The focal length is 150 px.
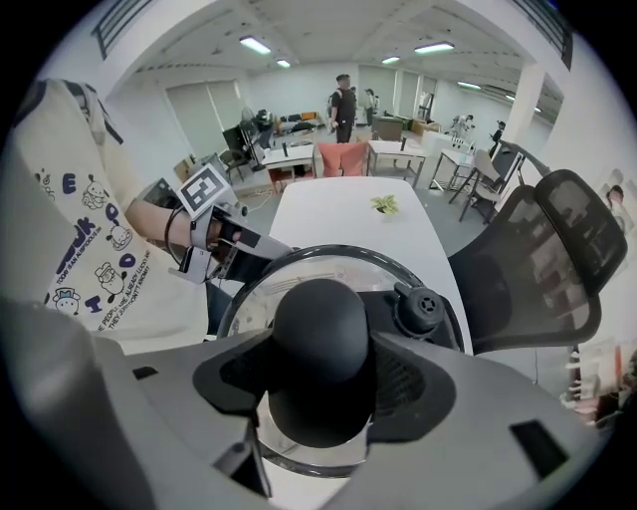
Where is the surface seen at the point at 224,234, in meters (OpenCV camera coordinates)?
(-0.130, -0.029, 0.179)

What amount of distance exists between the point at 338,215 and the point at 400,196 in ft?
0.950

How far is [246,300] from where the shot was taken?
0.166 m

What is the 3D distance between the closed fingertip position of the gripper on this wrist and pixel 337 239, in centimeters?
37.2

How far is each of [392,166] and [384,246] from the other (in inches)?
90.38

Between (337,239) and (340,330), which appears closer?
(340,330)

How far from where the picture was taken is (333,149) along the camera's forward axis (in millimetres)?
1701

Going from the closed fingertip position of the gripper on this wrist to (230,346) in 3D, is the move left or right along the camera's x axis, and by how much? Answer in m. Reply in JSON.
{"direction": "left", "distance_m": 0.044}

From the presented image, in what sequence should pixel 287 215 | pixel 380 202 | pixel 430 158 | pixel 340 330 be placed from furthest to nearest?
pixel 430 158, pixel 287 215, pixel 380 202, pixel 340 330

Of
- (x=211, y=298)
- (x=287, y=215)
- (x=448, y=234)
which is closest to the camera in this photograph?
(x=211, y=298)

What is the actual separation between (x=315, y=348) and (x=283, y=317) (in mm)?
30

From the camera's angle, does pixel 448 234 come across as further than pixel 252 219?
No

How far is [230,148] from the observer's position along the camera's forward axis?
3.055 m

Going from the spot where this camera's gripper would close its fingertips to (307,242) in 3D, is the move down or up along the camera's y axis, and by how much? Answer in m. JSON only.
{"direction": "up", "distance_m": 0.095}

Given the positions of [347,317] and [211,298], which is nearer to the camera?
[347,317]

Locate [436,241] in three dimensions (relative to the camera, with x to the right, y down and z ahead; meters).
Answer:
(0.377, -0.049, 0.429)

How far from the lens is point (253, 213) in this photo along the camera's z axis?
187.4 cm

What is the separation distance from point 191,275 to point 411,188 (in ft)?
2.605

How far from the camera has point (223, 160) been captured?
2.808m

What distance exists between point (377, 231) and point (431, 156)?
14.426 feet

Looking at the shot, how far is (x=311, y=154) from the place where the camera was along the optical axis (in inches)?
61.73

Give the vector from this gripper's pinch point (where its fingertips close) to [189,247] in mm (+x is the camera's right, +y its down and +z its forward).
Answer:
(-167, -65, 54)

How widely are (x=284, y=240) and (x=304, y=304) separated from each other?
39.5cm

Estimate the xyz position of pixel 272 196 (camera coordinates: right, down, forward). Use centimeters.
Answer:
(-72.7, -86.4, 204.7)

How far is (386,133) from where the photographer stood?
3.354 metres

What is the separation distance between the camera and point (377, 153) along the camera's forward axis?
5.256 feet

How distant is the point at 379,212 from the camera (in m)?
0.515
